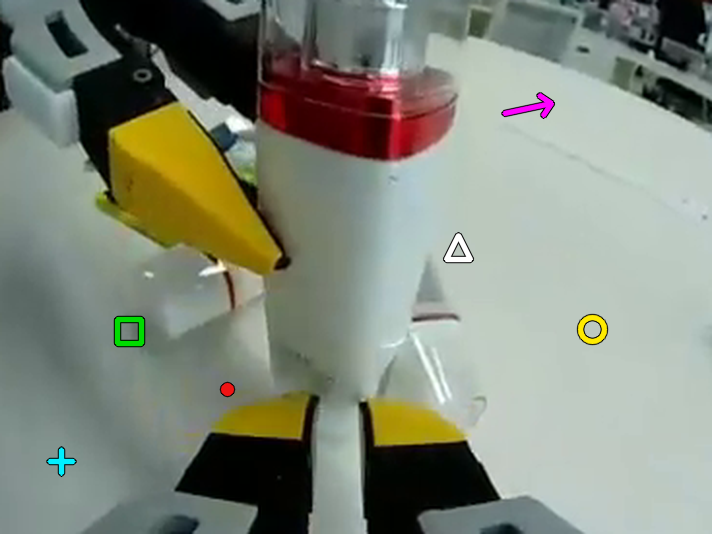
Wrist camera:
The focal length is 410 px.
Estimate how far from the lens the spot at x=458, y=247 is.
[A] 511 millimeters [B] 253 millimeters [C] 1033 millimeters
B
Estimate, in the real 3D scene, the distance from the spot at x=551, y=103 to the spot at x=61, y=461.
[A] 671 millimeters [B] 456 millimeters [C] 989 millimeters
A
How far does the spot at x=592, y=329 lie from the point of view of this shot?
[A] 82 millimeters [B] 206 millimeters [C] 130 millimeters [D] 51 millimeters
B
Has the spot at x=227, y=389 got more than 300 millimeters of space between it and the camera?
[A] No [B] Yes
A
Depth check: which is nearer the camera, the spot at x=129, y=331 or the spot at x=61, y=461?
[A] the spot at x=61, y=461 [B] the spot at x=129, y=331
A
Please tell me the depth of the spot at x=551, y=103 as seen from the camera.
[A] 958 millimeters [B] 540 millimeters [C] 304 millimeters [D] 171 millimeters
B
